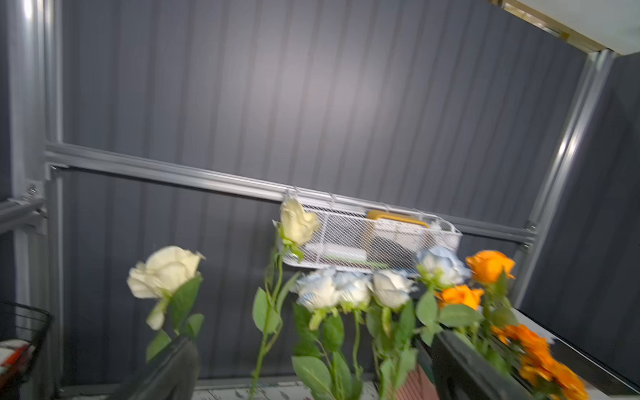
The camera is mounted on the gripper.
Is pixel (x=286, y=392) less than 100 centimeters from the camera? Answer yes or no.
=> Yes
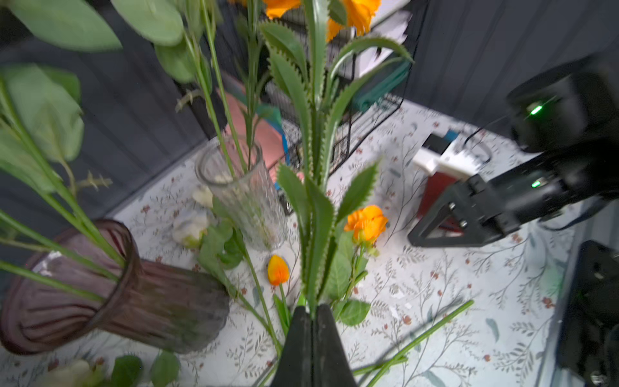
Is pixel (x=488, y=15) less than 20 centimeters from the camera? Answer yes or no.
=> No
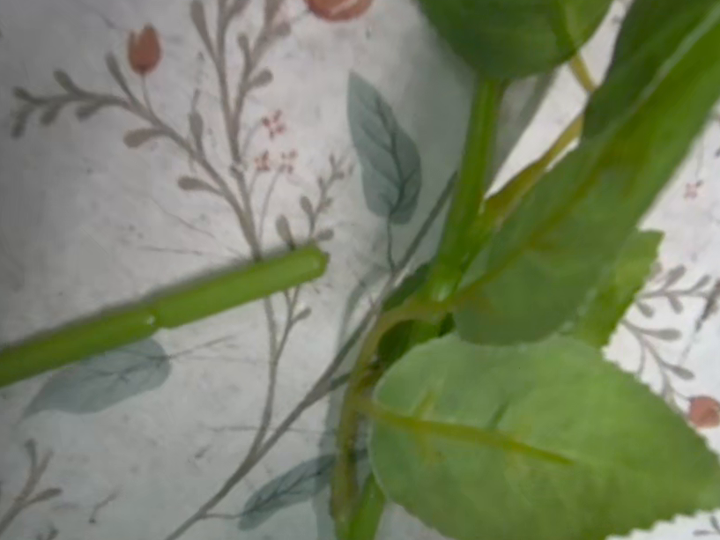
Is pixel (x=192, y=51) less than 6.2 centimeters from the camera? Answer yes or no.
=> No
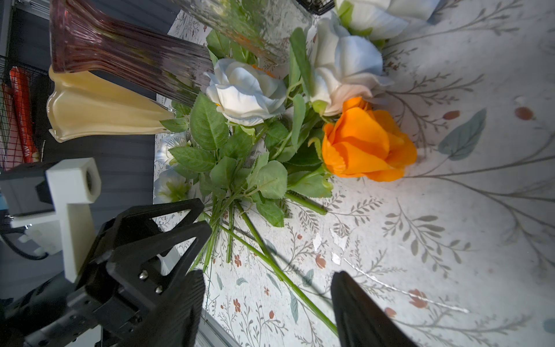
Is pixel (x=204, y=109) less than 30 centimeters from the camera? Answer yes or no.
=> Yes
